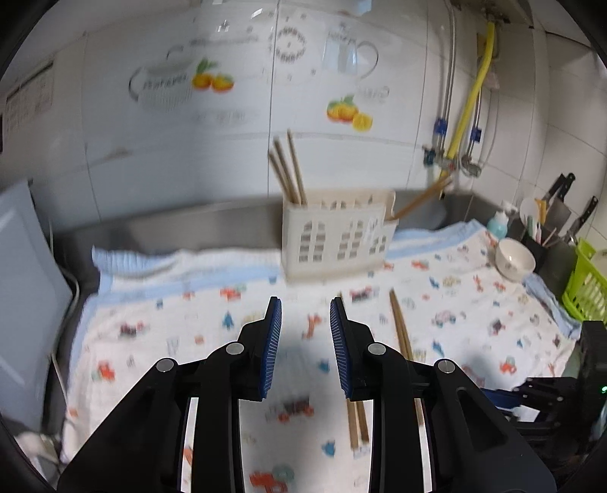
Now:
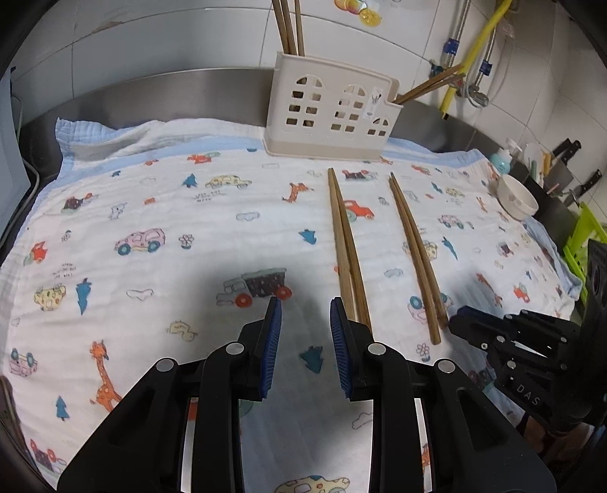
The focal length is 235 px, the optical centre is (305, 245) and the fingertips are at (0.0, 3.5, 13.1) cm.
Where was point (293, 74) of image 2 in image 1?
[300, 222]
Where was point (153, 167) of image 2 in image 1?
[192, 302]
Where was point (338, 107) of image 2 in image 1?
[341, 241]
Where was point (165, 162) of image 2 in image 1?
[202, 296]
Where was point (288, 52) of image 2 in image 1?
[292, 202]
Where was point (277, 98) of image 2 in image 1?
[289, 240]
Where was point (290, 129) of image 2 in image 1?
[303, 264]
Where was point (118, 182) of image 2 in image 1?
[165, 315]
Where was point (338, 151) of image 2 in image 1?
[346, 270]
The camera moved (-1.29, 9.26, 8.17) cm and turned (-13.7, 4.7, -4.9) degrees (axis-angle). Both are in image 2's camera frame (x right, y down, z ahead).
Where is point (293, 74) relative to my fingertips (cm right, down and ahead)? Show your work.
In image 1: (300, 222)
Lens distortion: too large to triangulate
Depth by eye ≈ 22.1 cm
Right of the camera ≈ -1.3 cm
Down from the camera ≈ -20.0 cm
From the fingertips = (right, down, depth) - fingertips = (-1.3, -20.0, 22.1) - (0.0, 3.5, 13.1) = (-1.3, -23.5, 9.0) cm
Would closing now pinch that exact spot? no
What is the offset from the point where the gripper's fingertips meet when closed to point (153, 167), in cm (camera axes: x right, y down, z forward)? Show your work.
In image 1: (192, 302)
Lens distortion: too large to triangulate
Depth by eye ≈ 24.2 cm
Right of the camera ≈ -19.4 cm
Down from the camera ≈ -10.0 cm
From the fingertips = (right, down, depth) - fingertips = (-19.4, -10.0, 24.2) - (0.0, 3.5, 13.1) = (-19.4, -13.5, 11.1) cm
Would closing now pinch that exact spot? no
